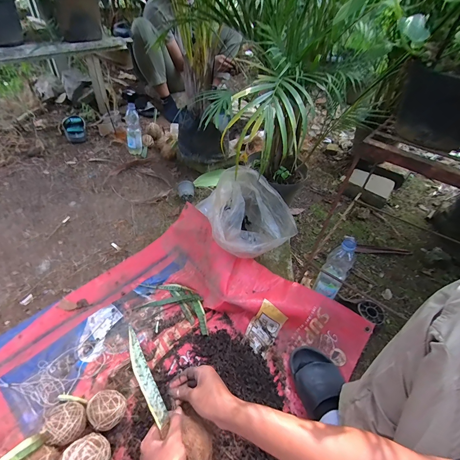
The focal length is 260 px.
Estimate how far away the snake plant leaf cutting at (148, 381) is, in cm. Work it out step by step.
Edge pixels: (129, 326), (162, 437)
Real size ≈ 19.4 cm
Size in the image = √((162 − 129)² + (437 − 326)²) = 116 px
Distance from the camera = focal length × real size / size in the image = 260 × 19.4 / 116 = 43.5 cm
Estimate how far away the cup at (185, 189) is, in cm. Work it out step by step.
Edge pixels: (186, 180), (186, 200)
Real size ≈ 8.6 cm
Size in the image = 200 − 180 = 20 px
Distance from the camera = focal length × real size / size in the image = 260 × 8.6 / 20 = 111.8 cm
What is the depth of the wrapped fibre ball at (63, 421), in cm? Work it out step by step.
Edge pixels: (42, 425), (86, 425)
Real size ≈ 8.4 cm
Size in the image = 86 − 42 = 44 px
Distance from the camera = focal length × real size / size in the image = 260 × 8.4 / 44 = 49.6 cm
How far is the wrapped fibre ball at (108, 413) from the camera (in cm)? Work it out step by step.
Edge pixels: (106, 389), (106, 431)
Real size ≈ 8.4 cm
Size in the image = 431 − 389 = 42 px
Distance from the camera = focal length × real size / size in the image = 260 × 8.4 / 42 = 52.0 cm
